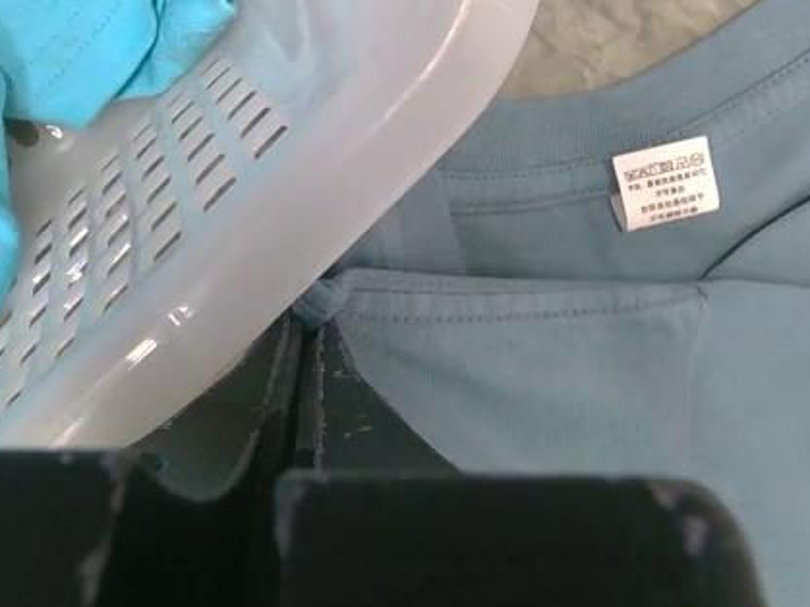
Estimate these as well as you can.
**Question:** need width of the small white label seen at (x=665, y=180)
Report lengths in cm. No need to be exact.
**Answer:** Just about 3 cm.

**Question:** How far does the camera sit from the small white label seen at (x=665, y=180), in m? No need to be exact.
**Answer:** 0.21 m or so.

